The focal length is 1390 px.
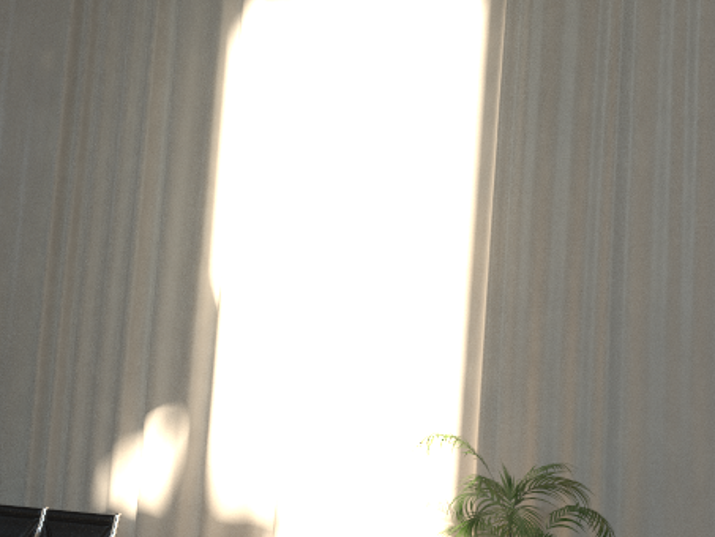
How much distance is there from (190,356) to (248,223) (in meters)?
0.98

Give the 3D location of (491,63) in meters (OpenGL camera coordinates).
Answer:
(0.83, 1.26, -8.80)

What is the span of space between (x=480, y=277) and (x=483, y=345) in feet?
1.50

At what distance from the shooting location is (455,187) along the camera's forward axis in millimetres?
8699

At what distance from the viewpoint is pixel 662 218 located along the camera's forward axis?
8.07 meters

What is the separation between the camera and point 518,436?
827cm

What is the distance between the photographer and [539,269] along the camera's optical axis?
329 inches

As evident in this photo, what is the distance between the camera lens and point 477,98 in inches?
347

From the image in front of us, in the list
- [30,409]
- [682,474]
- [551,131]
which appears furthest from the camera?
[30,409]

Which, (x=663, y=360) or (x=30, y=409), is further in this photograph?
(x=30, y=409)

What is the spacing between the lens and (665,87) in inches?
323

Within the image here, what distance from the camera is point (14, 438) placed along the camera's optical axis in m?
10.1

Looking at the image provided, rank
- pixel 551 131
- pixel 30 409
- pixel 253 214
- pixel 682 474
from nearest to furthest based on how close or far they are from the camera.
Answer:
pixel 682 474 < pixel 551 131 < pixel 253 214 < pixel 30 409

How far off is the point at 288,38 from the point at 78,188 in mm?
1950

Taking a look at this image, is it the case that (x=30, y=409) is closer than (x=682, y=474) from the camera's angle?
No

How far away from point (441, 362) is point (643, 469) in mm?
1409

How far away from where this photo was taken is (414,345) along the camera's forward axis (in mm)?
8667

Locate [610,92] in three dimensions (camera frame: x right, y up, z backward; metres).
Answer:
(1.49, 1.03, -8.37)

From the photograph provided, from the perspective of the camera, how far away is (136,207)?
984 cm

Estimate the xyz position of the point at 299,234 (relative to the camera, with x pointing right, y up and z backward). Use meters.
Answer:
(-0.38, 0.22, -9.13)

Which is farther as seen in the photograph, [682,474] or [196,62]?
[196,62]

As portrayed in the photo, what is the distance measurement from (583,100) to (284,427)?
2754mm

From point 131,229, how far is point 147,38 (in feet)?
4.62
